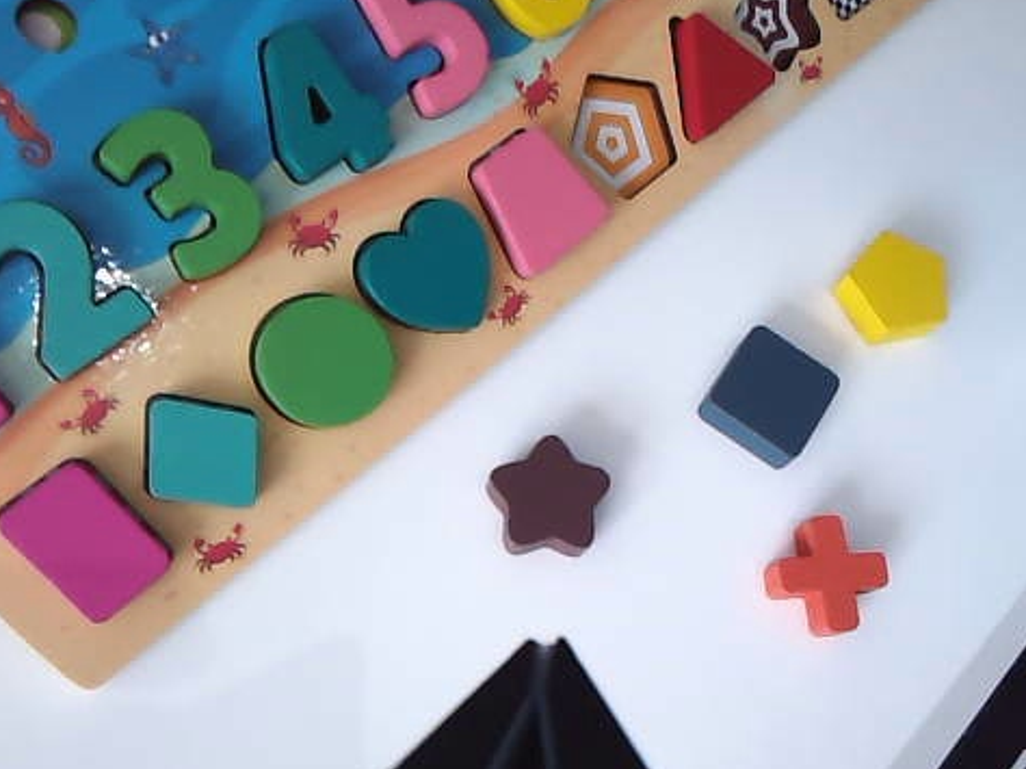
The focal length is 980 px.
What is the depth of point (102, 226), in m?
0.227
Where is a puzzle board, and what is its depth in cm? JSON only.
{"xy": [14, 115], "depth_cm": 22.0}
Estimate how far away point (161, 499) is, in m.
0.233
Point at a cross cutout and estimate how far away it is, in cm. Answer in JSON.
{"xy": [827, 575], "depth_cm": 27.5}
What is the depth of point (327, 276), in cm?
25.3
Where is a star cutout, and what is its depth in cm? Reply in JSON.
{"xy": [548, 492], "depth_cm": 26.4}
